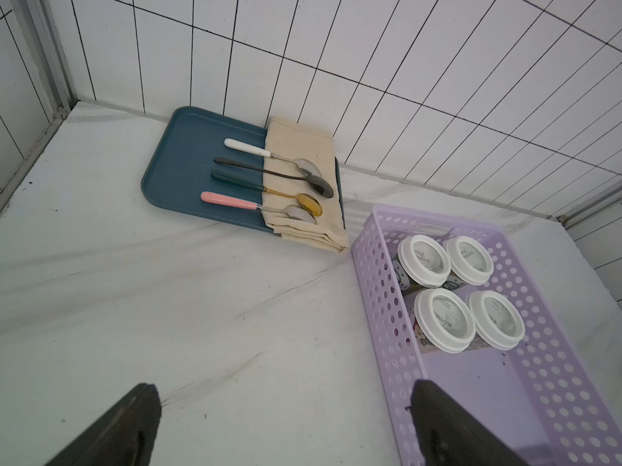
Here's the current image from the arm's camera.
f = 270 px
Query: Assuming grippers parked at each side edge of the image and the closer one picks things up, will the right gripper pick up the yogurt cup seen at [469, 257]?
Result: yes
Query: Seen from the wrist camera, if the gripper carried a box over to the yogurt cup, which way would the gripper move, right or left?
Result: right
